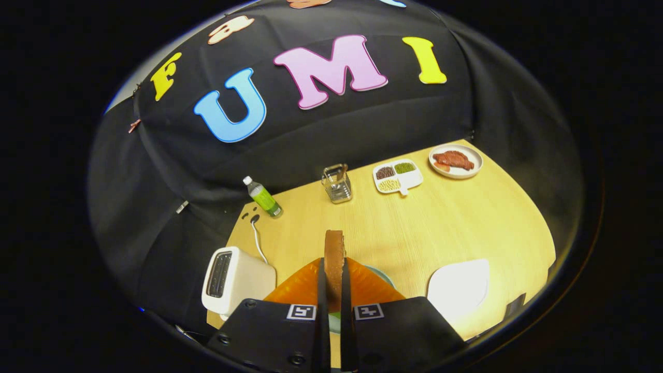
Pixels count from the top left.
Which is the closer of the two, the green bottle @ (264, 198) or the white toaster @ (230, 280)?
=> the white toaster
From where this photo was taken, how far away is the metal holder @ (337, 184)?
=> about 52.6 cm
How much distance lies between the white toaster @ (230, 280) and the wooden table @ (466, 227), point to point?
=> about 53.9 cm
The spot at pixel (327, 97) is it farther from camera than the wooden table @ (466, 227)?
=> yes
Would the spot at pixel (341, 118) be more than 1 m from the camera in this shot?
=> no
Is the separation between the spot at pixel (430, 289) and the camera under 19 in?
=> yes
